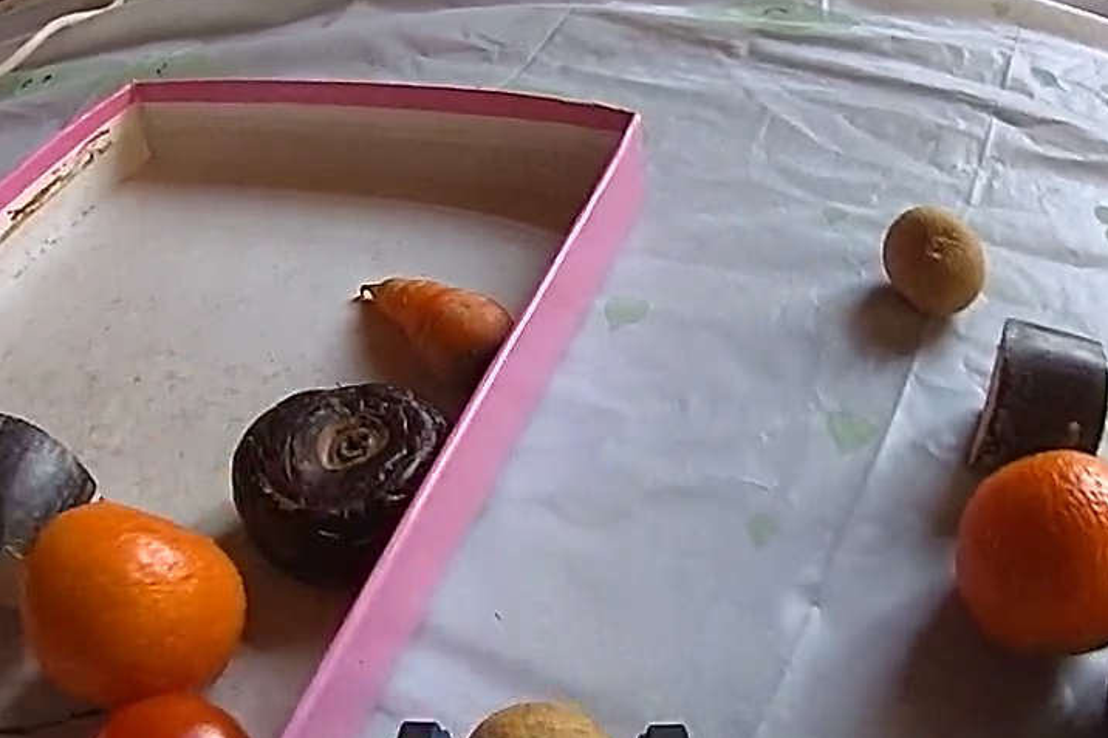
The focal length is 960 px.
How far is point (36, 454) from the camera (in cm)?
17.0
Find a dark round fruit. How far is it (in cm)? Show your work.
Pixel: (333, 464)
Edges: (272, 562), (376, 384)
Span in the image = √((376 - 272)² + (562 - 384)²) = 206 px
Physical span ≈ 4.0 cm
Distance from the camera = focal length × physical span / span in the image = 960 × 4.0 / 206 = 18.6 cm
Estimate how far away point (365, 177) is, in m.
0.280
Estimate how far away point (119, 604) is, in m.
0.143
